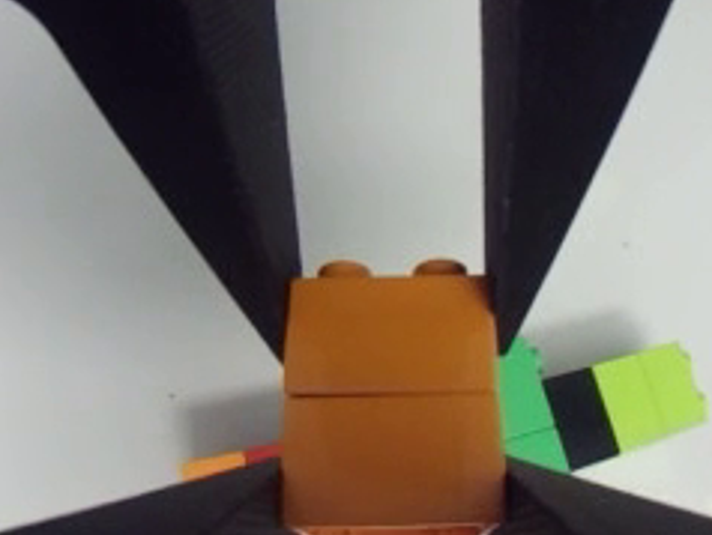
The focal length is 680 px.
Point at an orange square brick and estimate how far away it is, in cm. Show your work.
Pixel: (390, 458)
Edge pixels: (282, 466), (504, 466)
Size in pixels = 504 - 282 = 222 px
Real size ≈ 3.3 cm
Depth = focal length × real size / size in pixels = 680 × 3.3 / 222 = 10.1 cm
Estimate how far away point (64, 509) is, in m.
0.203
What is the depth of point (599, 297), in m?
0.266
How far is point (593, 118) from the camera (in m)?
0.077
